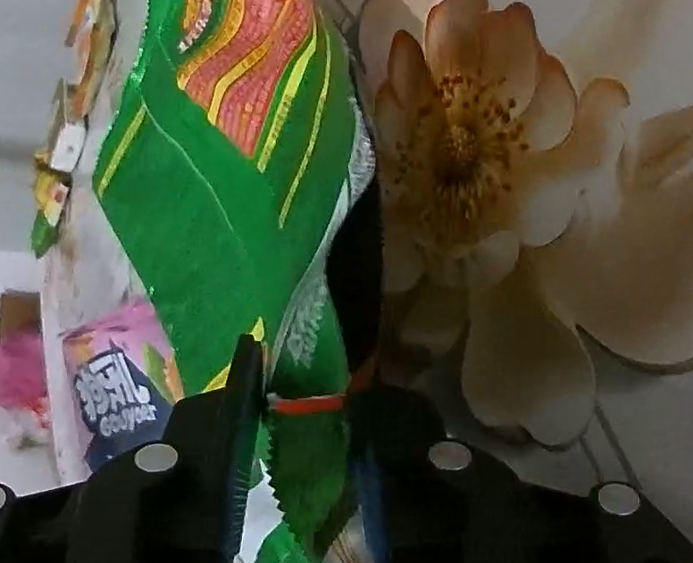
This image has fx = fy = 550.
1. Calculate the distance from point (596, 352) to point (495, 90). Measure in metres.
They're about 0.053 metres apart.
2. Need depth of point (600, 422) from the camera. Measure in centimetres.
Point (600, 422) sits about 8.3 centimetres away.
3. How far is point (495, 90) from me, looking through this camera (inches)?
Roughly 3.9 inches from the viewpoint.
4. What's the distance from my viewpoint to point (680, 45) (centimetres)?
Somewhere near 7.0 centimetres.
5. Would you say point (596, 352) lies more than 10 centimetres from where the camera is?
Nope.
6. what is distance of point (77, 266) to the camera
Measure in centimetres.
Approximately 43.1 centimetres.
